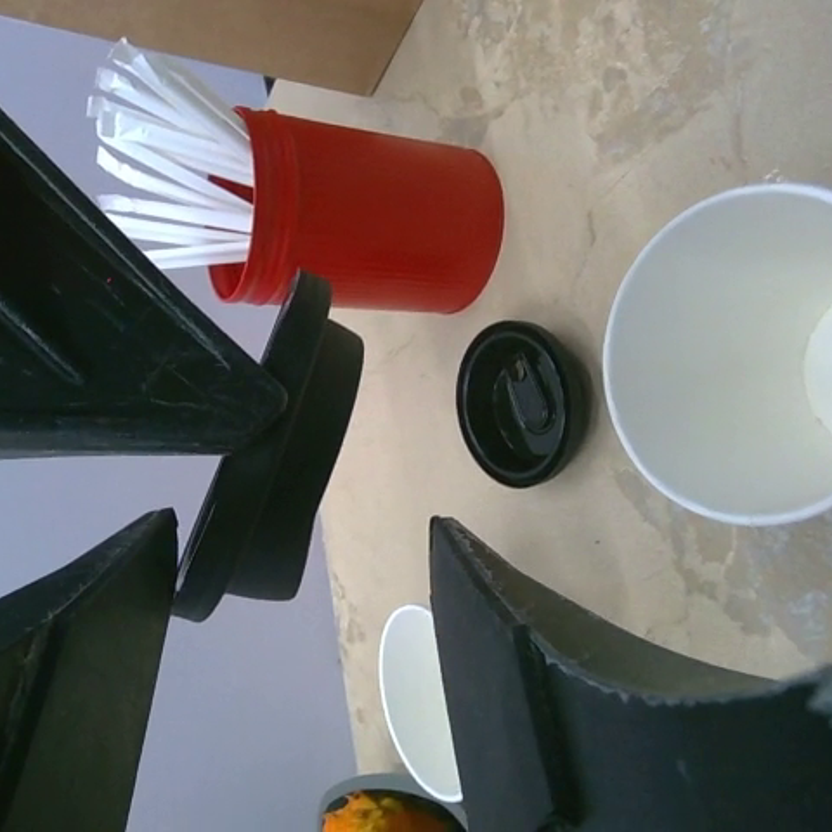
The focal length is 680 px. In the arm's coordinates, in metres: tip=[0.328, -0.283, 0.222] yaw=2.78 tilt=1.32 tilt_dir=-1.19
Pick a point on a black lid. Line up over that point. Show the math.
Black lid: pixel (524, 406)
Spot straight below the gripper: (683, 502)
Offset right in the picture ≈ -0.172 m
Offset up in the picture ≈ 0.024 m
Picture right, in the arm's axes = (cos(yaw), sin(yaw)) = (cos(2.78), sin(2.78)) = (-0.935, 0.354)
Picture up, in the arm's axes = (-sin(yaw), cos(yaw)) = (-0.354, -0.935)
Move = offset right × picture right + offset up × picture up = -0.172 × (-0.935, 0.354) + 0.024 × (-0.354, -0.935) = (0.152, -0.083) m
Target = tip + move = (0.328, -0.283) + (0.152, -0.083) = (0.480, -0.366) m
Length of the move = √(0.152² + (-0.083)²) = 0.173 m
Lined up already (within 0.02 m)? 0.173 ≥ 0.02, so no
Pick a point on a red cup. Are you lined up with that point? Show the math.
Red cup: pixel (392, 217)
Spot straight below the gripper: (683, 502)
Offset right in the picture ≈ -0.197 m
Offset up in the picture ≈ 0.126 m
Picture right, in the arm's axes = (cos(yaw), sin(yaw)) = (cos(2.78), sin(2.78)) = (-0.935, 0.354)
Picture up, in the arm's axes = (-sin(yaw), cos(yaw)) = (-0.354, -0.935)
Move = offset right × picture right + offset up × picture up = -0.197 × (-0.935, 0.354) + 0.126 × (-0.354, -0.935) = (0.140, -0.188) m
Target = tip + move = (0.328, -0.283) + (0.140, -0.188) = (0.468, -0.471) m
Length of the move = √(0.140² + (-0.188)²) = 0.234 m
Lined up (within 0.02 m)? 0.234 ≥ 0.02, so no
